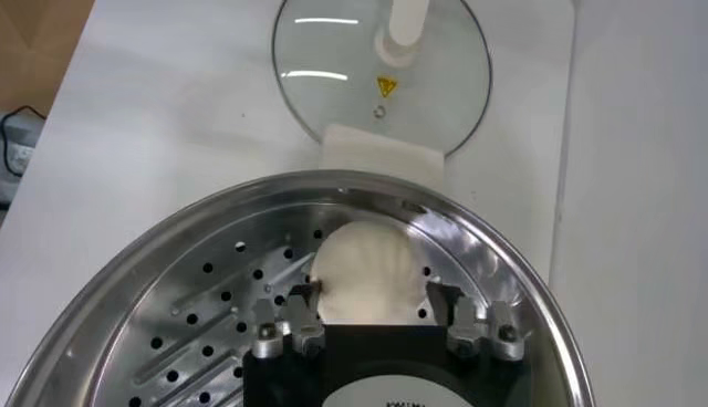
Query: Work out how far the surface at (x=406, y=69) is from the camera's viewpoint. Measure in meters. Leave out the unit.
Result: 0.463
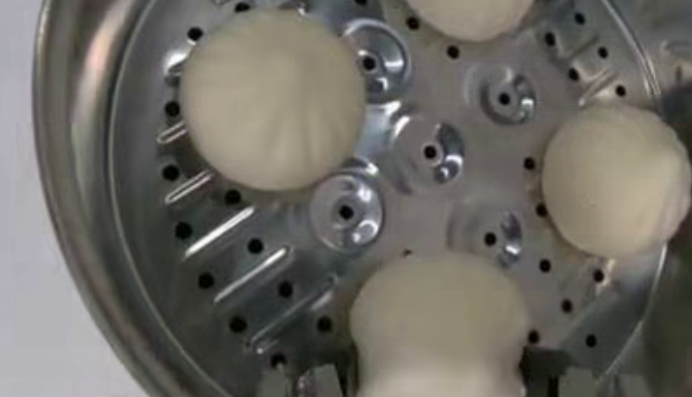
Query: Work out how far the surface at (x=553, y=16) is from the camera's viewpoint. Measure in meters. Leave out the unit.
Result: 0.307
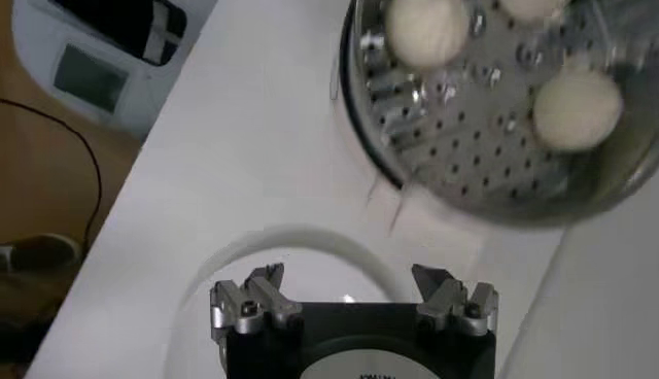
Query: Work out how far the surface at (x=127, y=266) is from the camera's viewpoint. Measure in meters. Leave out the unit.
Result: 0.436
